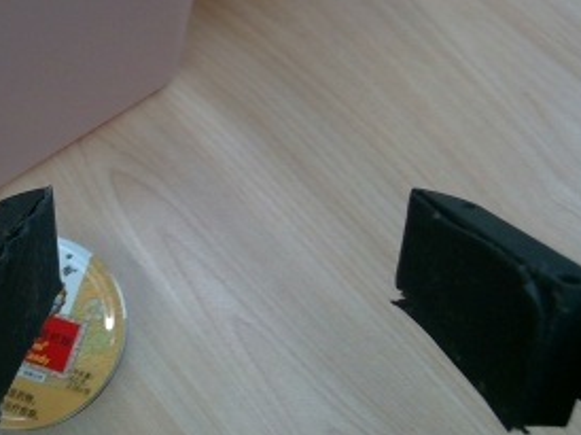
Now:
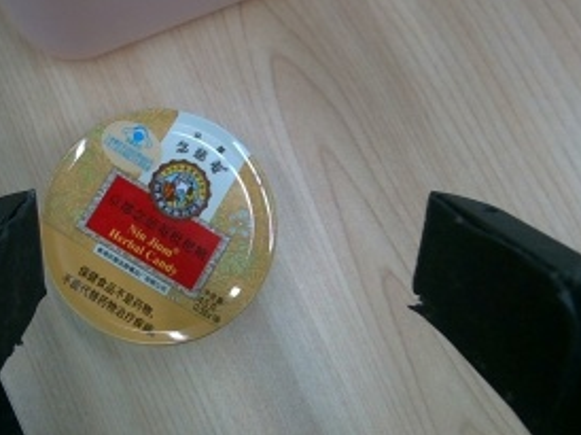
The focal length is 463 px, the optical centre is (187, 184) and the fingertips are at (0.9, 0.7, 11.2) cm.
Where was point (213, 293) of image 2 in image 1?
[81, 371]
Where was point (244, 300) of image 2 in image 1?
[107, 370]
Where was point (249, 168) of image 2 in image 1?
[94, 265]
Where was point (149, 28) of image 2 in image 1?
[11, 171]
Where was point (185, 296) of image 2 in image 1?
[58, 378]
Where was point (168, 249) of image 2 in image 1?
[39, 344]
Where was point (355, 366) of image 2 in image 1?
[228, 405]
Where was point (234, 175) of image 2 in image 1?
[83, 273]
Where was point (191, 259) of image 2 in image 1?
[59, 348]
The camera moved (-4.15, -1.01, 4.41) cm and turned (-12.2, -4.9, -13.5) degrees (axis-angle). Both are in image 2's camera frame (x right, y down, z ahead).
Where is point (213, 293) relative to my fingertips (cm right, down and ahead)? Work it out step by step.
Same point in image 1: (81, 371)
Lens distortion: small
Corrected for the turn = (81, 371) rotated by (12.2, 4.9, 13.5) degrees = (100, 240)
Parallax in x = 100 - 213 = -113 px
Pixels from centre = 100 - 187 = -87 px
Depth = (focal length * move right - pixels from centre * move ahead) / parallax = (463 * (-4.15) - (-87) * 4.41) / (-113) = (-1921.45 - (-383.67)) / (-113) = -1537.78 / (-113) = 13.6 cm
Right of the camera = (x - centre x) * depth / focal length = (213 - 187) * 13.6 / 463 = 0.8 cm
Down from the camera = (y - centre y) * depth / focal length = (293 - 184) * 13.6 / 463 = 3.2 cm
Offset = (right, down, depth) - fingertips = (0.8, 3.2, 13.6) - (0.9, 0.7, 11.2) = (-0.1, 2.5, 2.4) cm
Between the fingers? no
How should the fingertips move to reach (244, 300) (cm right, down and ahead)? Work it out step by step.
Same point in image 1: (107, 370)
Lens distortion: small
Corrected for the turn = (107, 370) rotated by (12.2, 4.9, 13.5) degrees = (123, 245)
Parallax in x = 123 - 244 = -121 px
Pixels from centre = 123 - 187 = -64 px
Depth = (focal length * move right - pixels from centre * move ahead) / parallax = (463 * (-4.15) - (-64) * 4.41) / (-121) = (-1921.45 - (-282.24)) / (-121) = -1639.21 / (-121) = 13.5 cm
Right of the camera = (x - centre x) * depth / focal length = (244 - 187) * 13.5 / 463 = 1.7 cm
Down from the camera = (y - centre y) * depth / focal length = (300 - 184) * 13.5 / 463 = 3.4 cm
Offset = (right, down, depth) - fingertips = (1.7, 3.4, 13.5) - (0.9, 0.7, 11.2) = (0.8, 2.7, 2.3) cm
Between the fingers? no
